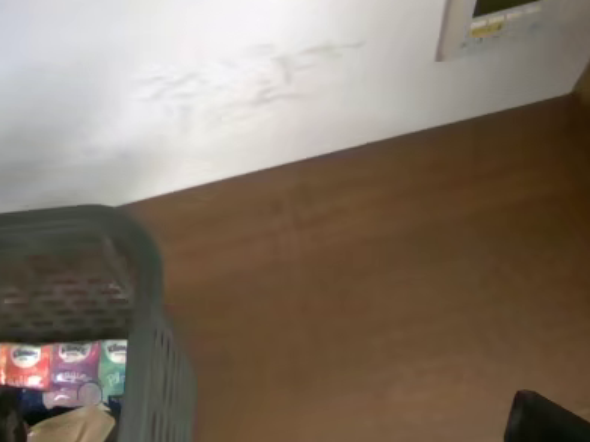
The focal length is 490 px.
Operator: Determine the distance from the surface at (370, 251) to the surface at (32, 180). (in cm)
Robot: 46 cm.
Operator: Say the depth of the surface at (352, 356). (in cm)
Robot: 58 cm.
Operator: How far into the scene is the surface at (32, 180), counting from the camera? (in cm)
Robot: 63 cm.
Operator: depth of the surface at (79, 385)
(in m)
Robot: 0.49 m.
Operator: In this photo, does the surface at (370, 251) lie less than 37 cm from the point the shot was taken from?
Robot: No.
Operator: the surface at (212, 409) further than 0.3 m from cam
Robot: Yes.
